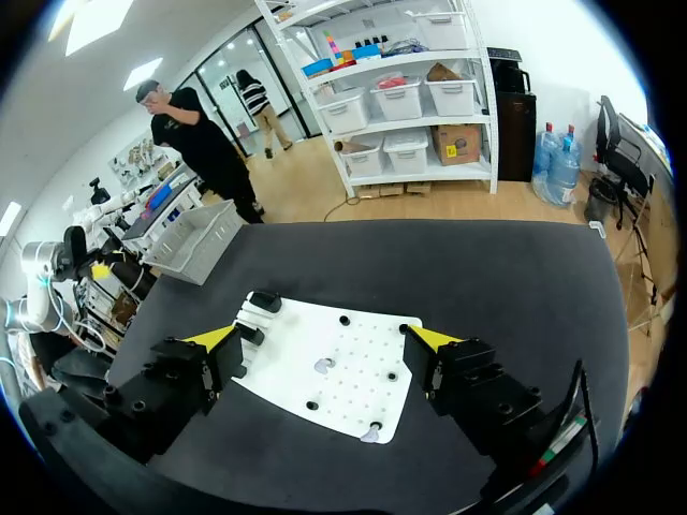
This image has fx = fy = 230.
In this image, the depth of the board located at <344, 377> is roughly 24.1 cm.
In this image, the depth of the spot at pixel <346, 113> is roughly 123.0 cm.
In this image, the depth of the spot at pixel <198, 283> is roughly 48.1 cm.
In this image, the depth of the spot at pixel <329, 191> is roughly 204.6 cm.
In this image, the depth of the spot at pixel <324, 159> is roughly 259.5 cm.
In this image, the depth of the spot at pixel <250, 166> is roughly 359.5 cm.
